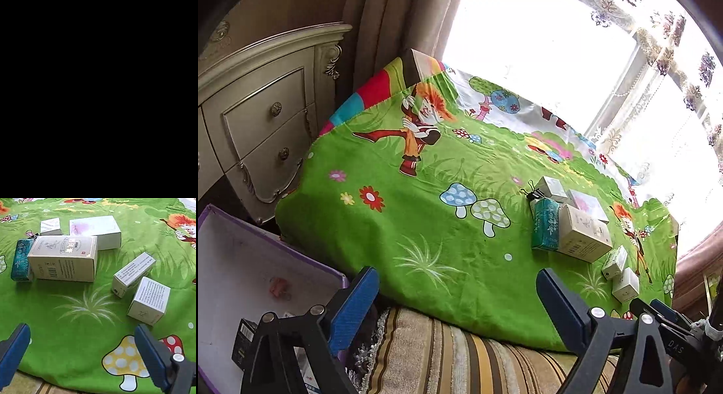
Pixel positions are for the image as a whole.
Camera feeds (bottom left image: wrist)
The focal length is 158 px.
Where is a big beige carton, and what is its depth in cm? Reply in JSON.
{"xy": [64, 259], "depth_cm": 21.0}
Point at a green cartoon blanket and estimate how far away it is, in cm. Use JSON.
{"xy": [75, 327], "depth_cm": 20.1}
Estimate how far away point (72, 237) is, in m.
0.23
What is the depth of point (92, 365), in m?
0.17
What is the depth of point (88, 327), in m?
0.20
